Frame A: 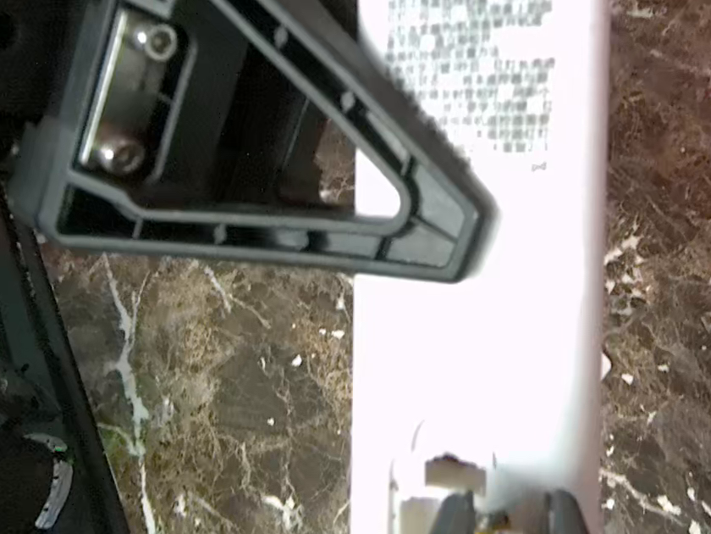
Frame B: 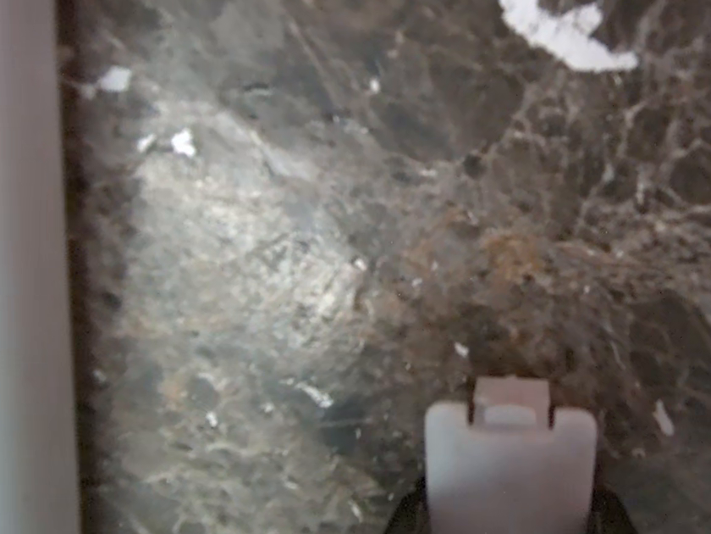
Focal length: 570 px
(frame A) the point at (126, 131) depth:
12 cm
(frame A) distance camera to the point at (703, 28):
35 cm
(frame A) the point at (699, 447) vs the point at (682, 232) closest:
The point at (699, 447)
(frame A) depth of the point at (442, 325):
11 cm
